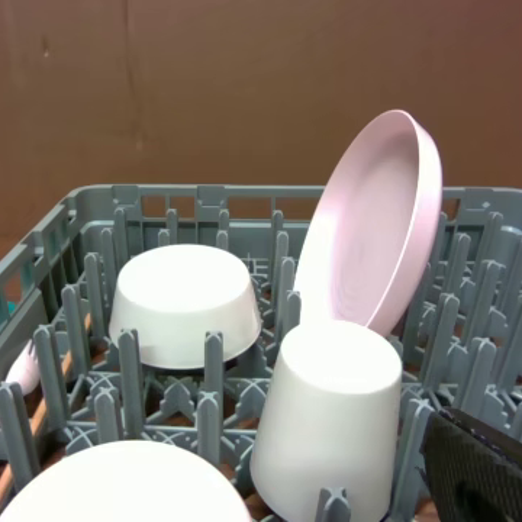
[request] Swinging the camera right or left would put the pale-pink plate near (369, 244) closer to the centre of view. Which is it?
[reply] Right
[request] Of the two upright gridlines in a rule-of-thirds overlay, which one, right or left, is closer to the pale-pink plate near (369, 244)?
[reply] Right
